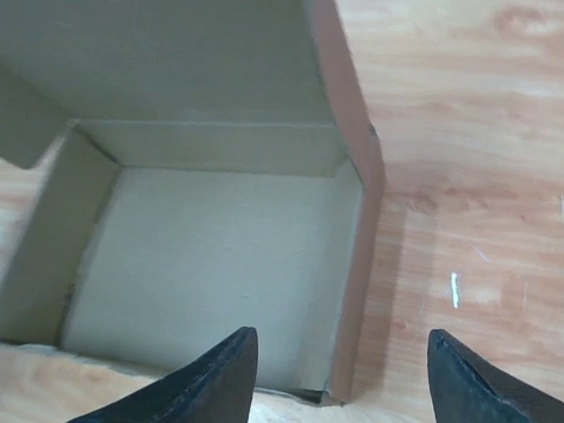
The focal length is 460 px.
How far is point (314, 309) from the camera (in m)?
0.347
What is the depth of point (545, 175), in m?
0.353
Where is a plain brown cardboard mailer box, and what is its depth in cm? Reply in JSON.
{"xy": [210, 201], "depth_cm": 40.2}
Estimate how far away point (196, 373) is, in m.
0.104
